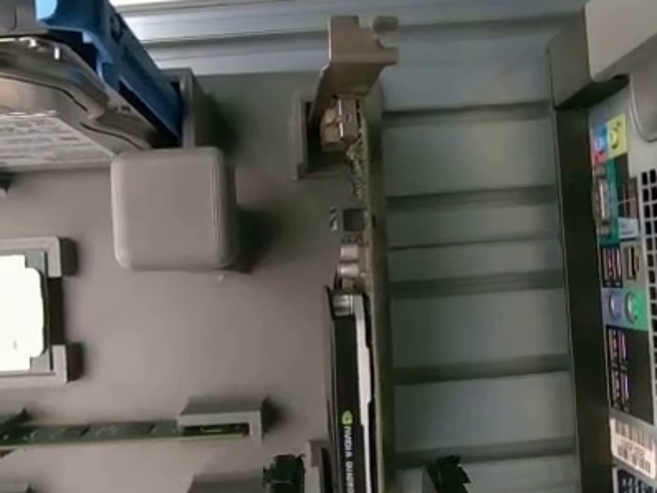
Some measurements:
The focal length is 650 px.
Of point <118, 40> and point <171, 75>, which lies nearer to the camera?
Answer:
Point <118, 40>.
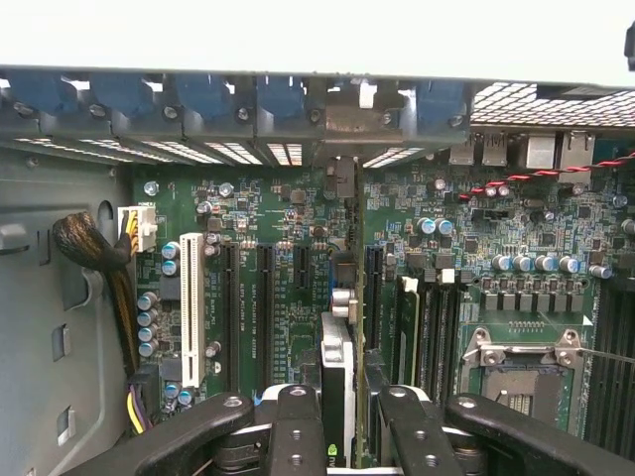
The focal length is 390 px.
Of point <630, 124> and point <523, 72>, which lies nearer to the camera?
Answer:
Point <523, 72>.
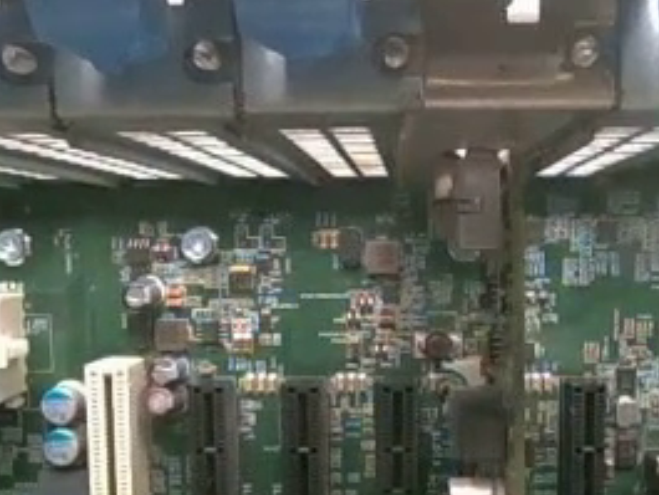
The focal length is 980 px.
Of point <135, 349> and point <73, 170>, which lies nearer to the camera?
Answer:
Point <73, 170>.
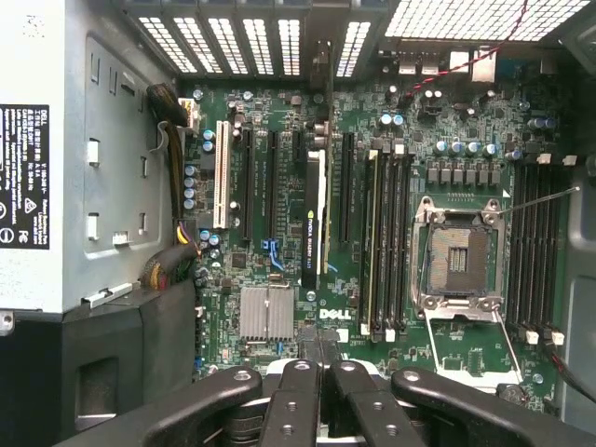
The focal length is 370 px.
Of point <196, 19> and point <365, 290>, which lies nearer to the camera?
Answer:
Point <196, 19>.
